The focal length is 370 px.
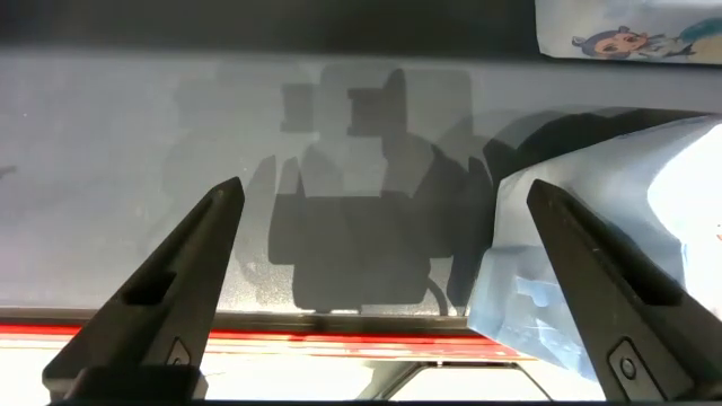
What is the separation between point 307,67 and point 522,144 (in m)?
0.124

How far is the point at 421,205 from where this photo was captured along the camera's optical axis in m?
0.194

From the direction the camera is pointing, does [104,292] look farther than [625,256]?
Yes

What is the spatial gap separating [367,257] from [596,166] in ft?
0.366

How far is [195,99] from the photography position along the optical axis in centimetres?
19.6

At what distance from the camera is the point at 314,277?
18.6 centimetres

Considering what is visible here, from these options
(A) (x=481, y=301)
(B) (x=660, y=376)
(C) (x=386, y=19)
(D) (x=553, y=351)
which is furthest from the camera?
(C) (x=386, y=19)

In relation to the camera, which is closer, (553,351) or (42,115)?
(553,351)

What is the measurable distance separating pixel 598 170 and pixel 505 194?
0.067 meters

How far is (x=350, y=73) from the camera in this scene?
0.201 meters

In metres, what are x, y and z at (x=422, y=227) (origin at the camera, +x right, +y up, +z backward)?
(0.031, -0.010, -0.193)

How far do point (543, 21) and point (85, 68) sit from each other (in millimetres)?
249

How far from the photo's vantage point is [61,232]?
0.608ft

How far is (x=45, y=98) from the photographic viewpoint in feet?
0.641

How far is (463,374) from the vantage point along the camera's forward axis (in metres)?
0.196

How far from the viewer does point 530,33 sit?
0.687 ft

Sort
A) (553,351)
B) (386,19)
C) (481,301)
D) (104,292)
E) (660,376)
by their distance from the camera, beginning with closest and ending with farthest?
(660,376) → (553,351) → (481,301) → (104,292) → (386,19)

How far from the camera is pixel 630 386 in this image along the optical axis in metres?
0.078

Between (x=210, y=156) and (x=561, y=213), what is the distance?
16.4cm

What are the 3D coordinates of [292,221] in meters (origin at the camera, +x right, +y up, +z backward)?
(-0.036, -0.007, -0.189)

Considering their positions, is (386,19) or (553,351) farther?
(386,19)

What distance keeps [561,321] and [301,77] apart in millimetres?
165

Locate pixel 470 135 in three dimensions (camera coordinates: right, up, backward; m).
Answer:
(0.058, 0.039, -0.200)
